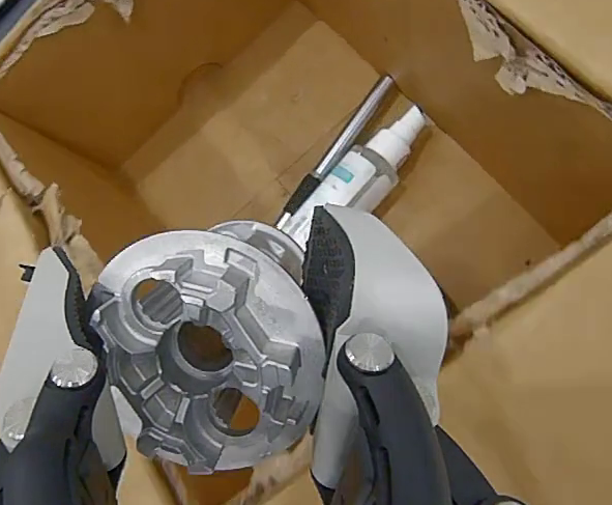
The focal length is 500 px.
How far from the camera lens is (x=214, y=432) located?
0.113 metres

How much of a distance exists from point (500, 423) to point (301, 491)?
3.04 inches

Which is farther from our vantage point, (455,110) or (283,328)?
(455,110)

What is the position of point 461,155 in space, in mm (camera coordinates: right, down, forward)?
(104, -67, 355)

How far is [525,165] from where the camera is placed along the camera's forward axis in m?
0.286

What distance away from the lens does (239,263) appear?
0.358 feet

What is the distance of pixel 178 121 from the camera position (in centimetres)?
42.3

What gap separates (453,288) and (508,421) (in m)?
0.170

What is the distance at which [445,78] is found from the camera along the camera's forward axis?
11.31 inches

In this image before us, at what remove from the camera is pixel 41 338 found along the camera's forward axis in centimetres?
9.4

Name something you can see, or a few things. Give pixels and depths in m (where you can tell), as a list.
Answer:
- round cast-metal disc [208, 369]
- slim metal rod [352, 127]: 0.368 m
- white spray bottle [369, 166]: 0.337 m

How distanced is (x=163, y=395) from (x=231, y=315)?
2.5 centimetres

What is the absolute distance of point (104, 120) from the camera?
1.235ft

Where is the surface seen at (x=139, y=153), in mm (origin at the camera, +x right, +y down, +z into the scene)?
(-154, -85, 427)

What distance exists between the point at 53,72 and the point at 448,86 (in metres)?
0.256

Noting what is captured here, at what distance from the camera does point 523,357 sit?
0.588ft

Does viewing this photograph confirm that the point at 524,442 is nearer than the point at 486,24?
Yes

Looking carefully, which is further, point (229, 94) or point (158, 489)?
point (229, 94)
